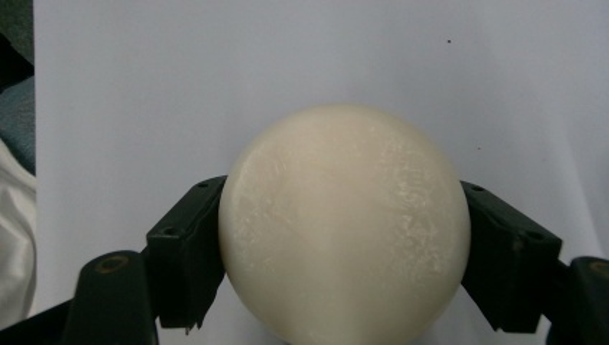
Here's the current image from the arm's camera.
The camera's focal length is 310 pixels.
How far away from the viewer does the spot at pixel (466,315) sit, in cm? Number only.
11.0
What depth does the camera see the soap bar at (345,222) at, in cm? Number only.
6.2
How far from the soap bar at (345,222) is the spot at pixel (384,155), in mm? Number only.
17
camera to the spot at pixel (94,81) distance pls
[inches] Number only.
5.1
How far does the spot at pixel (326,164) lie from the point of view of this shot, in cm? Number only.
6.5
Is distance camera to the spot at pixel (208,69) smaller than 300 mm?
yes
